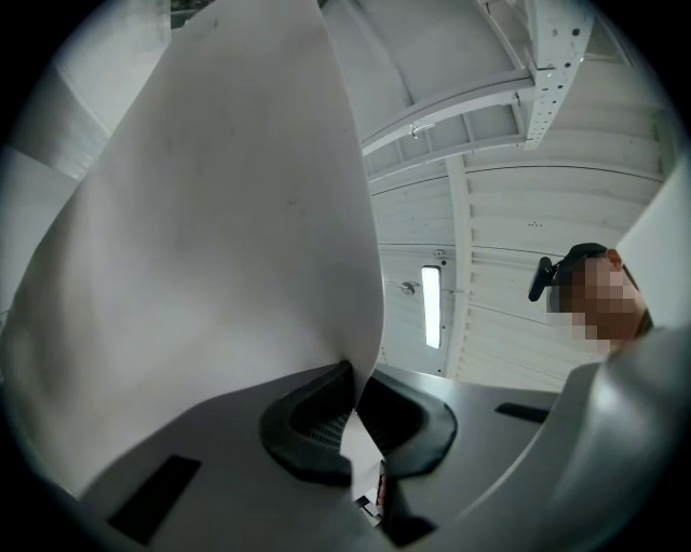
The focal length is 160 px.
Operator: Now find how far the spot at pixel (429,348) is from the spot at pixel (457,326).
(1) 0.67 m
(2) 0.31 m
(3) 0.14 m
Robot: 1
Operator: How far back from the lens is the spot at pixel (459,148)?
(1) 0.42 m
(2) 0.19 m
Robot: 1
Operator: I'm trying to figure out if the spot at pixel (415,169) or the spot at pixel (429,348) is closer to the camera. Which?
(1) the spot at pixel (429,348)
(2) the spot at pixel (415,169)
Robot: 2
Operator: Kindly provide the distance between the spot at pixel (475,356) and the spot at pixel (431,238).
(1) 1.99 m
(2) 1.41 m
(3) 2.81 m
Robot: 1
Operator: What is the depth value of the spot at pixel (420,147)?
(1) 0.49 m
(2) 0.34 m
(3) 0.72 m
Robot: 1
